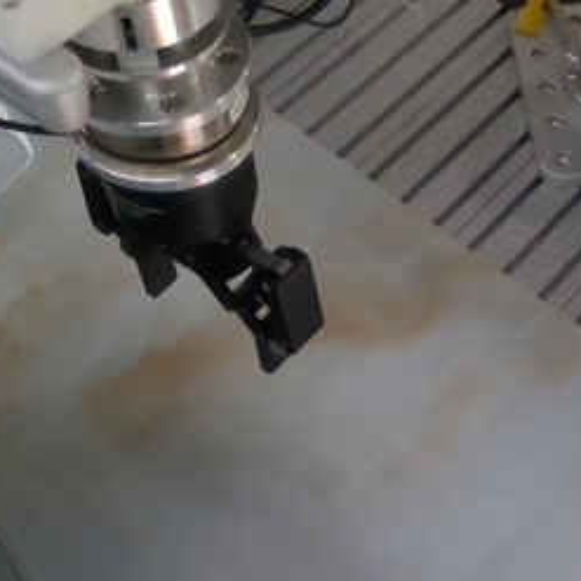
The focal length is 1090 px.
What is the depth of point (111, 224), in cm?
61.8
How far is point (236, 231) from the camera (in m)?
0.542
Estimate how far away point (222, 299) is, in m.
0.578
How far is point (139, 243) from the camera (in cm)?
59.4
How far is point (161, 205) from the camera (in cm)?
50.7
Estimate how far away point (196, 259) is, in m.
0.560
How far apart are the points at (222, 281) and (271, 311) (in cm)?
3.4
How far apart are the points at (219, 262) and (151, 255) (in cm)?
9.2
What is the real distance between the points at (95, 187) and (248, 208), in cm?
10.4
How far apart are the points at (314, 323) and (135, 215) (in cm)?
11.3
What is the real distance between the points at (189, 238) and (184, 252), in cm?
3.2
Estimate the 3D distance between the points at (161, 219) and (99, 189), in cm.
9.3
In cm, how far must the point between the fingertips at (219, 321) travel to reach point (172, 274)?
4.4
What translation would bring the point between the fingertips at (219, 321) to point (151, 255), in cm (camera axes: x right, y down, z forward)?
-3.7, -3.7, -1.6
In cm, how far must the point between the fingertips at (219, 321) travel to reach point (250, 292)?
7.6
